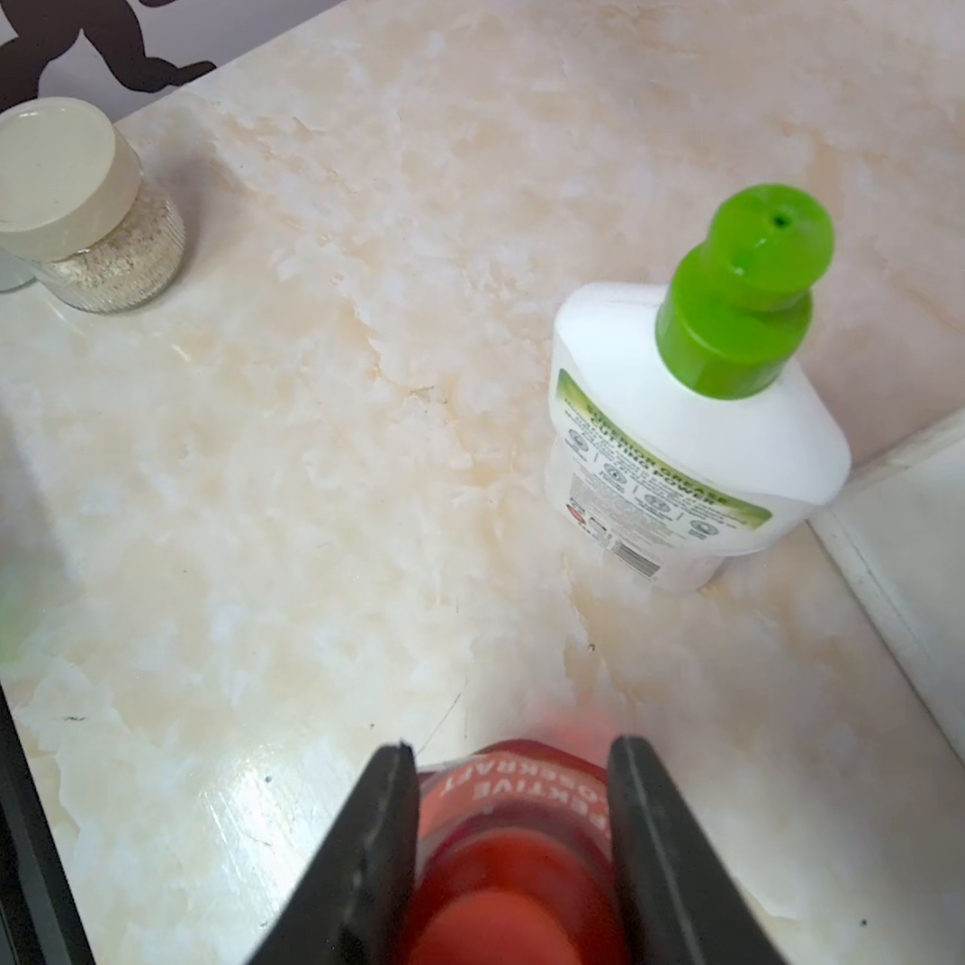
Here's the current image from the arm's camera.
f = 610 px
- I'm curious how wide the green cap is. Report lengths in cm. Just the number.
= 3
- Depth estimate for the red bottle, please. Report lengths in cm. Just the number.
= 7
